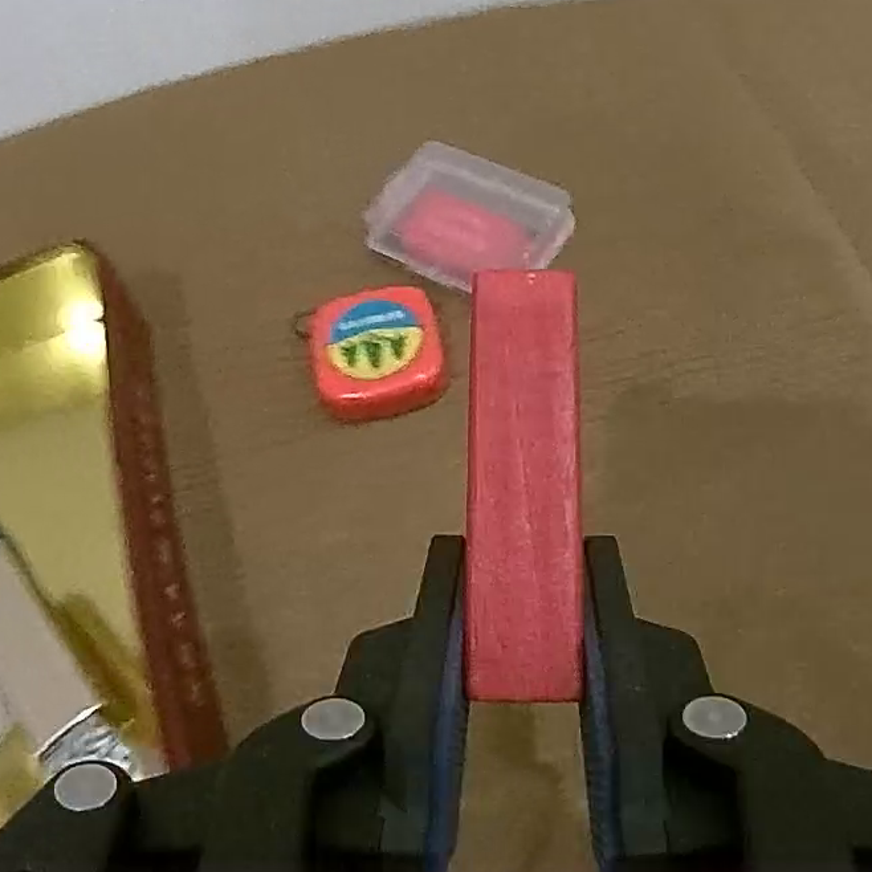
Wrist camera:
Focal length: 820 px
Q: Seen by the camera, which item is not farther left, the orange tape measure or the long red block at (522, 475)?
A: the long red block
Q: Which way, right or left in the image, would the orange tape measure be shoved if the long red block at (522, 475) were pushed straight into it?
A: left
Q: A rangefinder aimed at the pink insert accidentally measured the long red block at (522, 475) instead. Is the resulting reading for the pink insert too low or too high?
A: too low
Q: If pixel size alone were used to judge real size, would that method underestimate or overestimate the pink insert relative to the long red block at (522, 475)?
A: underestimate
